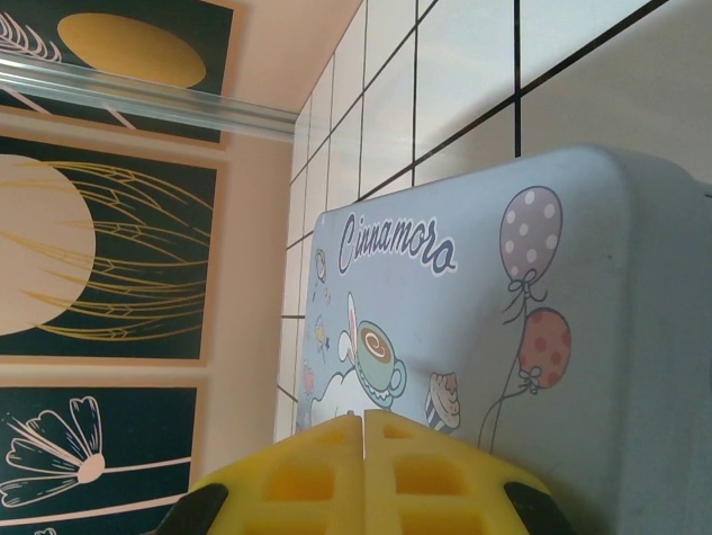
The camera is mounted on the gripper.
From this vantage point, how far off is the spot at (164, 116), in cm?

Roughly 69.2cm.

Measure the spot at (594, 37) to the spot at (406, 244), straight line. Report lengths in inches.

Roughly 4.5in.

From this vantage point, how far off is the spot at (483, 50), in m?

About 0.227m from the camera.

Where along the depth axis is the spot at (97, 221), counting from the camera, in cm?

Approximately 65.9cm.

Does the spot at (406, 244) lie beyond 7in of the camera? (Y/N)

N

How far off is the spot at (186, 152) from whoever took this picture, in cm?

I'd say 71.2cm.

